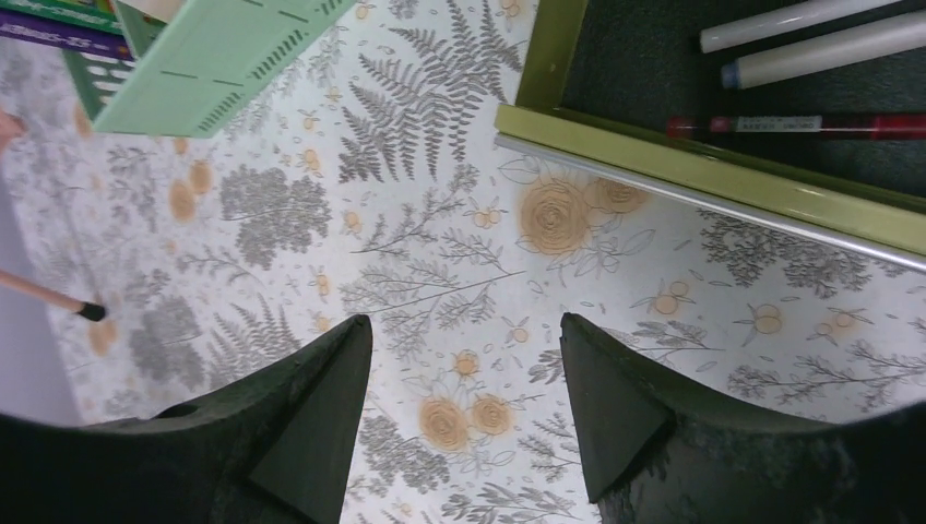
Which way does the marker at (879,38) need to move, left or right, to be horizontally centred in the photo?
left
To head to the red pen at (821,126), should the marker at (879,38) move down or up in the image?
down
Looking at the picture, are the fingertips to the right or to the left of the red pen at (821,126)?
left
